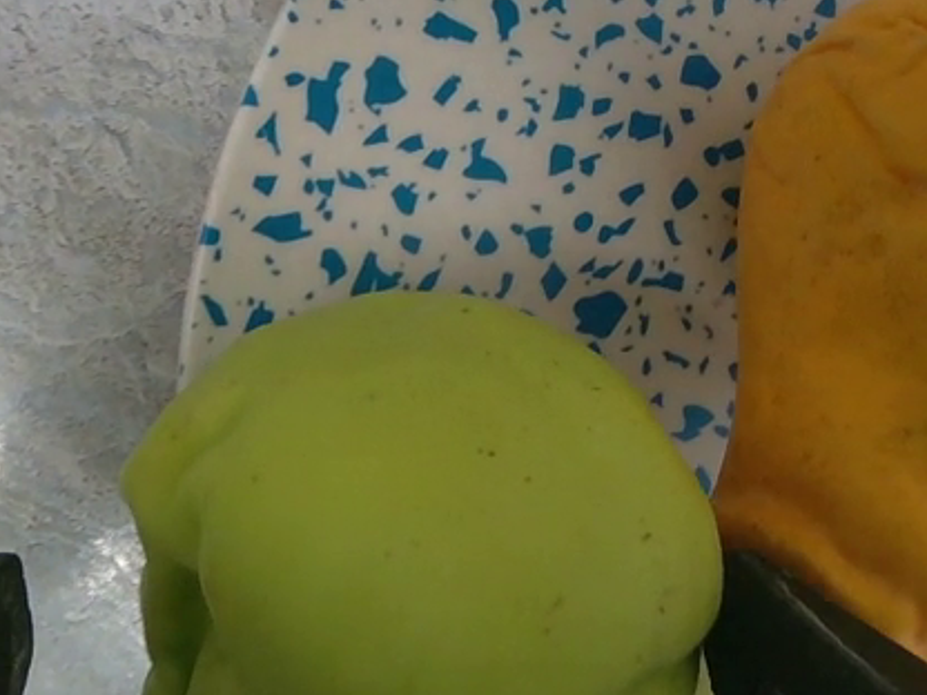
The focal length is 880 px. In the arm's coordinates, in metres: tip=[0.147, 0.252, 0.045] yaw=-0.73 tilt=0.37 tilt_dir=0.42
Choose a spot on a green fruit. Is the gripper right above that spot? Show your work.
Green fruit: pixel (422, 571)
Spot straight below the gripper: (370, 600)
Gap right in the image ~ 0.001 m
Gap up in the image ~ 0.014 m
Image right, in the arm's axes = (cos(yaw), sin(yaw)) = (cos(-0.73), sin(-0.73)) = (0.745, -0.667)
Image up, in the arm's axes = (-sin(yaw), cos(yaw)) = (0.667, 0.745)
Move = gap right * image right + gap up * image up = 0.001 * (0.745, -0.667) + 0.014 * (0.667, 0.745) = (0.010, 0.010) m
New position = tip + move = (0.147, 0.252) + (0.010, 0.010) = (0.157, 0.262) m
Distance to move = sqrt(0.010**2 + 0.010**2) = 0.014 m
Lined up (within 0.02 m)? 0.014 < 0.02, so yes
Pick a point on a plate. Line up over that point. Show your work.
Plate: pixel (522, 14)
Spot straight below the gripper: (370, 600)
Gap right in the image ~ 0.027 m
Gap up in the image ~ 0.069 m
Image right, in the arm's axes = (cos(yaw), sin(yaw)) = (cos(-0.73), sin(-0.73)) = (0.745, -0.667)
Image up, in the arm's axes = (-sin(yaw), cos(yaw)) = (0.667, 0.745)
Move = gap right * image right + gap up * image up = 0.027 * (0.745, -0.667) + 0.069 * (0.667, 0.745) = (0.066, 0.033) m
New position = tip + move = (0.147, 0.252) + (0.066, 0.033) = (0.213, 0.285) m
Distance to move = sqrt(0.066**2 + 0.033**2) = 0.074 m
Already lined up (within 0.02 m)? 0.074 >= 0.02, so no
